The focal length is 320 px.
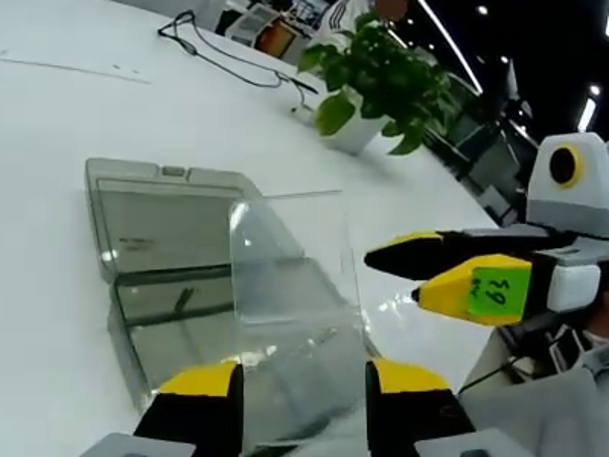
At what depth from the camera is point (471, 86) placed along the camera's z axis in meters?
4.475

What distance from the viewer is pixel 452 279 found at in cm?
11.8

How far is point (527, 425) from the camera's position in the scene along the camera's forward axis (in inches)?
7.90

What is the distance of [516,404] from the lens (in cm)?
23.8

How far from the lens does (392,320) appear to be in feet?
1.132

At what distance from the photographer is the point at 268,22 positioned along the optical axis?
102.15 inches

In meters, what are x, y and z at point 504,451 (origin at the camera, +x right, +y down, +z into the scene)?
(0.047, 0.053, 0.051)

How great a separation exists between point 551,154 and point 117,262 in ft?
0.910

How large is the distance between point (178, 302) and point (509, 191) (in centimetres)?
563.1

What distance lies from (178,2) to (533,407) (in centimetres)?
130.7

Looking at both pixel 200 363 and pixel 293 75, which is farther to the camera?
pixel 293 75

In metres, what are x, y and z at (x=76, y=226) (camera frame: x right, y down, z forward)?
(-0.168, -0.001, 0.194)

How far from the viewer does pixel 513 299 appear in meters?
0.108

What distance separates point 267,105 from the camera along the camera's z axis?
0.635 metres

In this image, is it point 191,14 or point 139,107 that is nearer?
point 139,107

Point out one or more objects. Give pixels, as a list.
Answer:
- divider (286,270)

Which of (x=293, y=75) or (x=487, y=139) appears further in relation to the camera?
(x=487, y=139)

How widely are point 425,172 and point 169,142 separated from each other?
3.496ft
